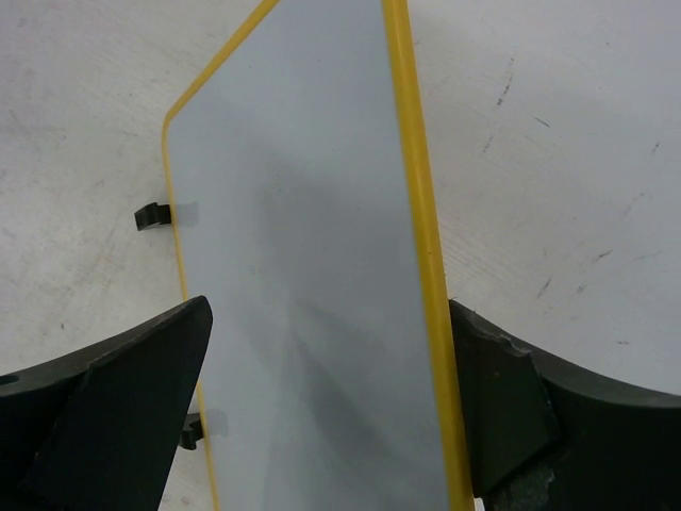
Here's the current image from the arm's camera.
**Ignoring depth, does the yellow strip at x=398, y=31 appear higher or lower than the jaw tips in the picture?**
Higher

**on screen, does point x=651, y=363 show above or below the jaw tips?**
Below

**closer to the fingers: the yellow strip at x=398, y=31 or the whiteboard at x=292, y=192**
The whiteboard

